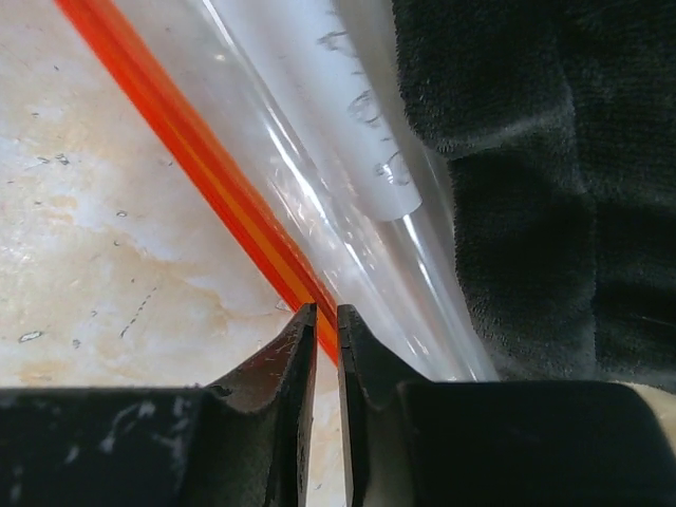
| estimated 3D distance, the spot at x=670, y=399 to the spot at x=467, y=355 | 87 millimeters. |
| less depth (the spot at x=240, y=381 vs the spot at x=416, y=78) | The spot at x=240, y=381. |
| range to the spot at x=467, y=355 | 204 millimeters. |
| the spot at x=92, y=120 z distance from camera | 123 millimeters. |
